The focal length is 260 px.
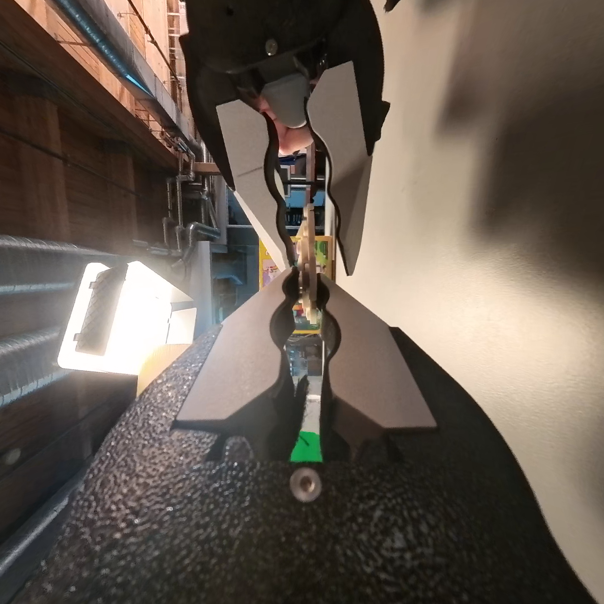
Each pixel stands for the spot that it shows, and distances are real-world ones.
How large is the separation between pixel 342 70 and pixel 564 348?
0.466ft

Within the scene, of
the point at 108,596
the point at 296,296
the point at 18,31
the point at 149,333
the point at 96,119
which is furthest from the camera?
the point at 96,119

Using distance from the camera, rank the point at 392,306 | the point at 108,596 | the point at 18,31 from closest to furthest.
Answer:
the point at 108,596 → the point at 392,306 → the point at 18,31

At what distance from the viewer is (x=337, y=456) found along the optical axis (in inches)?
8.25

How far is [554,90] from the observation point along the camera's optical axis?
0.079 metres

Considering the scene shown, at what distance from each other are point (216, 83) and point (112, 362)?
0.491 metres

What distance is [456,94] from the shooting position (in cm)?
12.7

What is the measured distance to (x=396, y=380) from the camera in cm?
7.5

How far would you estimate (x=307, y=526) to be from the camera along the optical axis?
0.045 m

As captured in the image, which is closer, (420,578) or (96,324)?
(420,578)

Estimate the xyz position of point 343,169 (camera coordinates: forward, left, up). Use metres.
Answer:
(0.135, -0.022, 0.068)

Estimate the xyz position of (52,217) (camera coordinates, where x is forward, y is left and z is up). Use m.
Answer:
(2.624, 2.477, 0.836)

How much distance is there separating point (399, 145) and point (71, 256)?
3.181 m

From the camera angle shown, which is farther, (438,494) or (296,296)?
(296,296)

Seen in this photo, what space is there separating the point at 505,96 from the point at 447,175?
38 mm

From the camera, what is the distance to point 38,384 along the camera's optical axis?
2004 millimetres

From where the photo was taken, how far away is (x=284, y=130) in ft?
0.583

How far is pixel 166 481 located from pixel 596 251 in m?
0.116

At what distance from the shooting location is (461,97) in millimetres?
122

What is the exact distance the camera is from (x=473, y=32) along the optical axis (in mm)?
114

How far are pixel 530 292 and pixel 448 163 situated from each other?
0.081 metres

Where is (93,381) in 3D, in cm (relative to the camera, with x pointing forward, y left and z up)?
(312.4, 246.0, -94.6)

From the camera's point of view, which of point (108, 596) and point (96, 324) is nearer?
point (108, 596)
